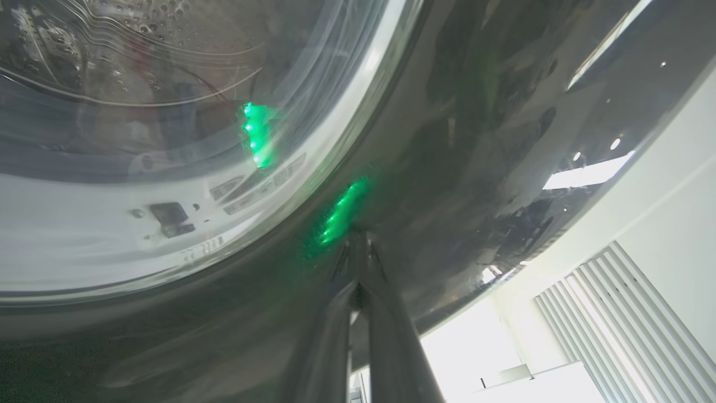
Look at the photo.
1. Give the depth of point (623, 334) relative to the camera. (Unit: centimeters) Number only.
161.0
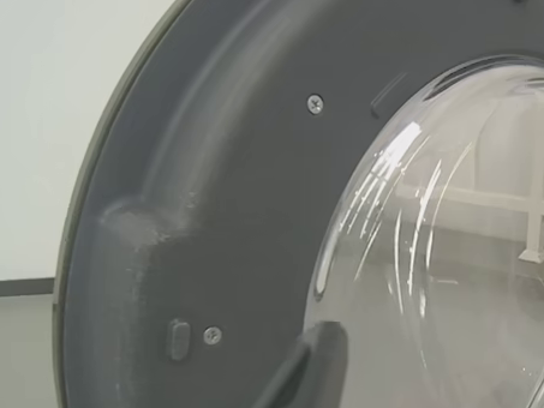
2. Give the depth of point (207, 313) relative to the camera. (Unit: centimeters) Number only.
22.0
